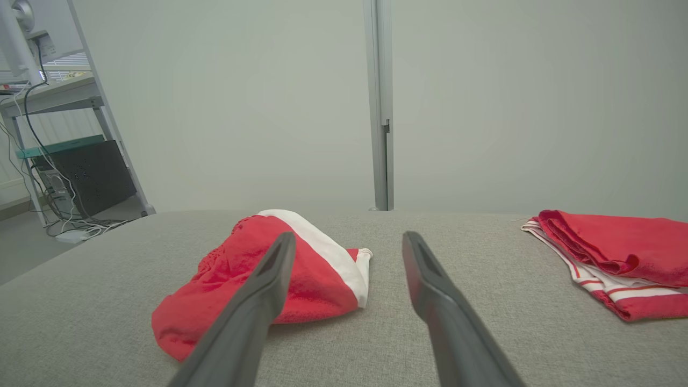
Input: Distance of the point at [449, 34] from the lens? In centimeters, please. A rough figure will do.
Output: 60 cm.
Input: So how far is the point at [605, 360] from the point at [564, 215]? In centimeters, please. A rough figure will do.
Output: 20 cm.
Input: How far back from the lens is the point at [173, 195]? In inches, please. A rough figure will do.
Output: 41 in.
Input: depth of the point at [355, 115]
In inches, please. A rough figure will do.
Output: 29 in.
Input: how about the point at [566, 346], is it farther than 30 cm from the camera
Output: No.
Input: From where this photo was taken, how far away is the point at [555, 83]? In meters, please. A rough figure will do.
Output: 0.58 m.
